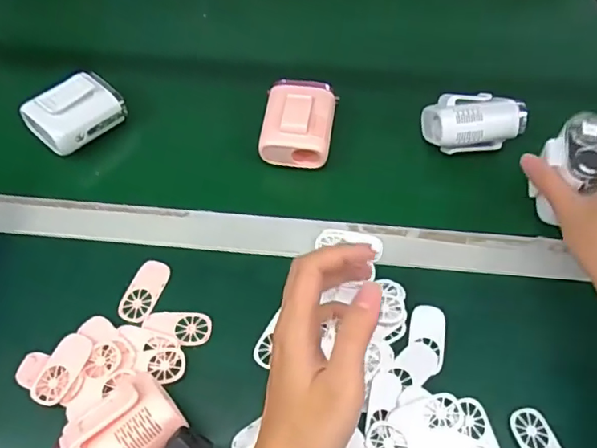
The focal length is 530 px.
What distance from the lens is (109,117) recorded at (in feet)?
1.792

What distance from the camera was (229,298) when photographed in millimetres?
464

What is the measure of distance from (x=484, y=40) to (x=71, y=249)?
725 millimetres

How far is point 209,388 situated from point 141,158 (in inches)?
11.61

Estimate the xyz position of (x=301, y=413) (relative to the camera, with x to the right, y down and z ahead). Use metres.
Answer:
(0.002, 0.113, 0.315)

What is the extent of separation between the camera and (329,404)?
30.5 cm

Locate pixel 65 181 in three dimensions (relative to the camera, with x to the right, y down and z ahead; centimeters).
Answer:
(-26.7, -4.8, 61.4)

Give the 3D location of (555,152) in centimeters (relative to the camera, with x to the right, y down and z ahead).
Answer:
(22.0, -6.1, 45.3)

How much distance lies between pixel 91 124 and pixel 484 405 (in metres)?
0.446

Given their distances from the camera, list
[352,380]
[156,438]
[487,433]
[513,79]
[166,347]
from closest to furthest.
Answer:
[352,380], [156,438], [487,433], [166,347], [513,79]

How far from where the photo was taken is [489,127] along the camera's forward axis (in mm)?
505

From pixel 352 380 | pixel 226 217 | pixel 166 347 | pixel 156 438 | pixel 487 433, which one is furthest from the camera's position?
pixel 226 217

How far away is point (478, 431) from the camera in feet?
1.314

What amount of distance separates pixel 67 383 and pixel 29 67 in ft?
2.898

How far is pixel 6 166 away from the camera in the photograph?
1.171m

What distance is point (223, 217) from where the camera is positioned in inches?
19.93

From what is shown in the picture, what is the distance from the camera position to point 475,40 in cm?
88.8

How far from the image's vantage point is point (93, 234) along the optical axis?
51.0 centimetres

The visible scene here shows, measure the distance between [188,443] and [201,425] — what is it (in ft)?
0.234

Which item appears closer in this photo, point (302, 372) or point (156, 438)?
point (302, 372)

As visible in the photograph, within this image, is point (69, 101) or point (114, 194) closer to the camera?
point (69, 101)

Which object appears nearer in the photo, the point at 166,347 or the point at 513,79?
the point at 166,347

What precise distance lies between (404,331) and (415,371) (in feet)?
0.112
